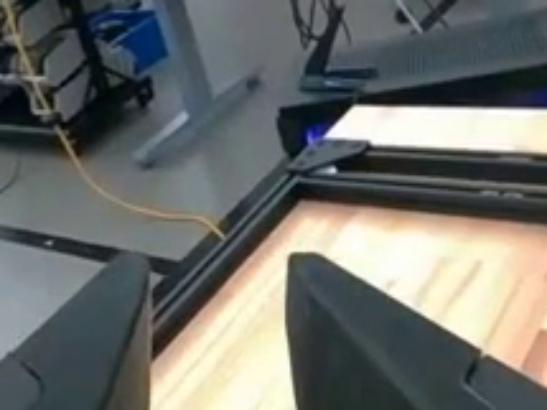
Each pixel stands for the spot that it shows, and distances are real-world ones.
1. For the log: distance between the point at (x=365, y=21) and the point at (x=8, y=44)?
about 146.0 centimetres
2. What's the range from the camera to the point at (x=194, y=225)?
about 260.2 centimetres
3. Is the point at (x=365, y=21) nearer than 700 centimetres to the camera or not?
yes
